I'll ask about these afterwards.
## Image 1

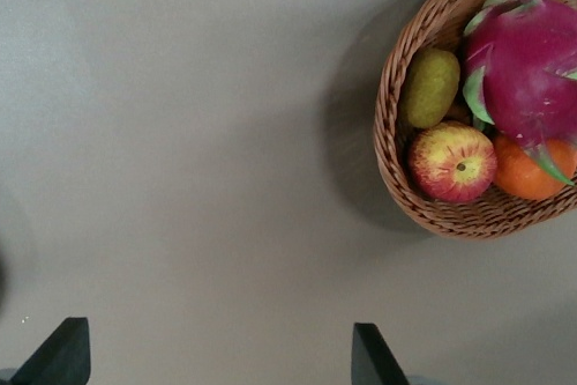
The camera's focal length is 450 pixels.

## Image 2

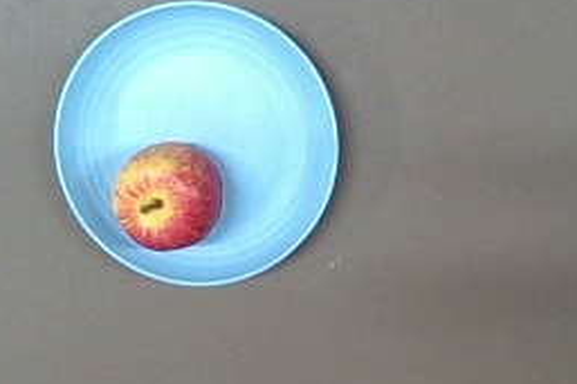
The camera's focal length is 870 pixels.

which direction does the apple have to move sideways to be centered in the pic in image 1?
left
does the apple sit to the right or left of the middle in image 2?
left
